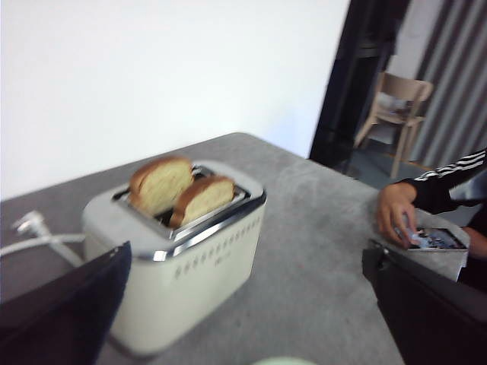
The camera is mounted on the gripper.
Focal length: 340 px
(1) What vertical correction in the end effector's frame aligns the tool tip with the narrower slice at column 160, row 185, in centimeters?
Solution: down 9.8
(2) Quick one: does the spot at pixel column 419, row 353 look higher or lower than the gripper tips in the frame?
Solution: lower
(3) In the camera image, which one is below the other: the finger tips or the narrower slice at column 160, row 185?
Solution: the finger tips
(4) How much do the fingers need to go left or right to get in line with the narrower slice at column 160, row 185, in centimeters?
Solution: left 12.2
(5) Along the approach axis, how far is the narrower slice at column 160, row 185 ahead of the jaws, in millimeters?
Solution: 331
